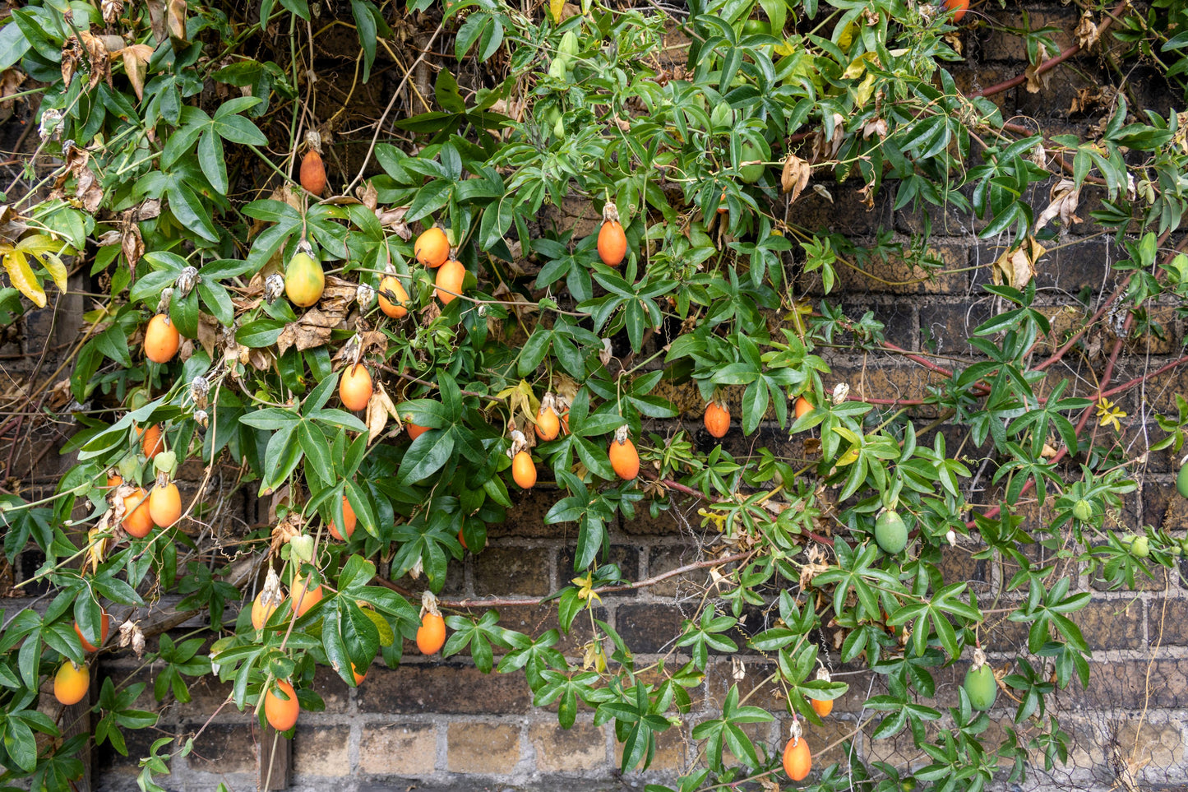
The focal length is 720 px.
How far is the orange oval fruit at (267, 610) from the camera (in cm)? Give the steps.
Edge pixels: (280, 591), (254, 628)
Actual span: about 5.5 cm
Span in pixels = sqrt((280 - 254)^2 + (628 - 591)^2) = 45 px
Depth = focal length * actual span / span in pixels = 720 * 5.5 / 45 = 88.0 cm
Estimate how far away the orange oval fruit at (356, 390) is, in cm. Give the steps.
Edge pixels: (356, 364), (356, 411)
Actual span: about 5.3 cm
Span in pixels = 411 - 364 = 47 px
Depth = focal length * actual span / span in pixels = 720 * 5.3 / 47 = 81.2 cm
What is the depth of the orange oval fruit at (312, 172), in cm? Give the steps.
Edge pixels: (313, 150), (312, 194)
Actual span: about 6.2 cm
Span in pixels = sqrt((313 - 312)^2 + (194 - 150)^2) = 44 px
Depth = focal length * actual span / span in pixels = 720 * 6.2 / 44 = 101.5 cm
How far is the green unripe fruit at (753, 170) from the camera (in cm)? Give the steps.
Edge pixels: (749, 141), (749, 183)
Actual span: about 5.5 cm
Span in pixels = 183 - 141 = 42 px
Depth = focal length * actual span / span in pixels = 720 * 5.5 / 42 = 94.3 cm
